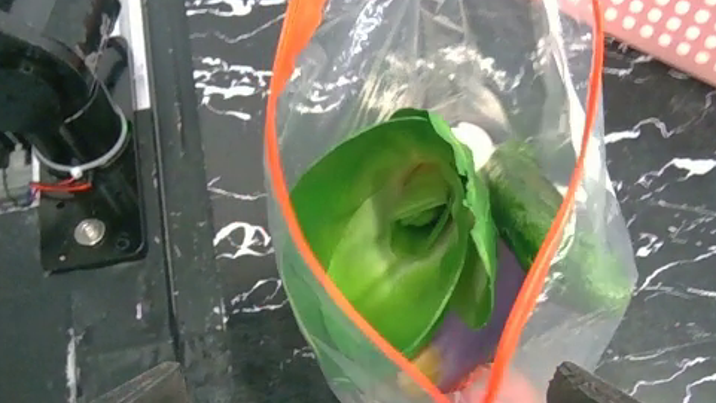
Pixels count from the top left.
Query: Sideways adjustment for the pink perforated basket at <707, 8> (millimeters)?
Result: Close to 240 millimeters to the right.
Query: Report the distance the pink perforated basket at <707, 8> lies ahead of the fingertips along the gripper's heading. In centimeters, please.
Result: Approx. 34.3 centimeters.
